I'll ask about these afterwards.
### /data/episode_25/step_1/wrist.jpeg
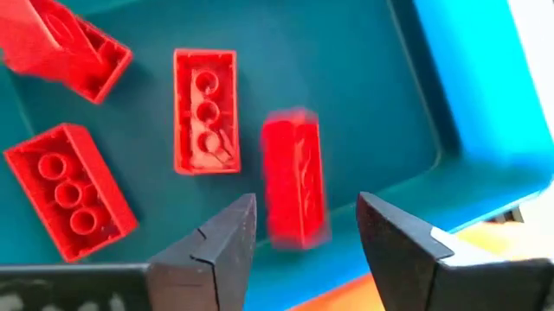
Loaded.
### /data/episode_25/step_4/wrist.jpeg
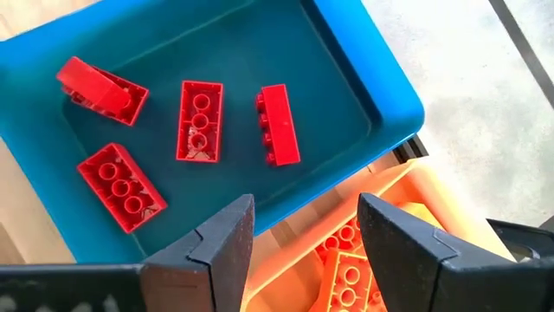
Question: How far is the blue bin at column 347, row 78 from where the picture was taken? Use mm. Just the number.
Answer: 277

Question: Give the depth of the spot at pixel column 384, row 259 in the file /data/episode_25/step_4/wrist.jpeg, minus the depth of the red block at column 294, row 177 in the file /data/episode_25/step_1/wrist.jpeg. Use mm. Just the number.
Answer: -55

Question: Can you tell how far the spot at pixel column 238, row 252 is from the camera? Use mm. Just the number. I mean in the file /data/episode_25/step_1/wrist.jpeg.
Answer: 78

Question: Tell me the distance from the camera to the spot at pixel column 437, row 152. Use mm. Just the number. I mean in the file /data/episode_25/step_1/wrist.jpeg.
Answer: 195

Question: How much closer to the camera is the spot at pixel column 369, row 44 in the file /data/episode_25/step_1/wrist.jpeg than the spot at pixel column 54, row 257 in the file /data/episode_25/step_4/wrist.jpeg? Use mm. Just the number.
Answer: 38

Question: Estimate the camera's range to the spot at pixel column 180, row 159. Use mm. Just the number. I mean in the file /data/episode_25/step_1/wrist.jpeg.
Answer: 148

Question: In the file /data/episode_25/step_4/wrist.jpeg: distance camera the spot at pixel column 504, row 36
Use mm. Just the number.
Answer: 1385

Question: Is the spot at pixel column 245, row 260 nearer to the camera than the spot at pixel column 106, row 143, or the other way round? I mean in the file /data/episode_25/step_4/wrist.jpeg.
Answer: spot at pixel column 245, row 260

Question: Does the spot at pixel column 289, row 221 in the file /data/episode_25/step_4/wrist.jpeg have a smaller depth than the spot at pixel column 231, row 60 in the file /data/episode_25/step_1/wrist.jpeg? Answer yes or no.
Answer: no

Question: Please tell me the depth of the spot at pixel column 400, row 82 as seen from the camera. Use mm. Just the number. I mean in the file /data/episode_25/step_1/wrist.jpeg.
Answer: 193

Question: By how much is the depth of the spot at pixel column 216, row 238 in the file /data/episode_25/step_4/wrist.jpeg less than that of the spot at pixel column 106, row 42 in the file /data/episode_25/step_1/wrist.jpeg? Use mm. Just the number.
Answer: 73

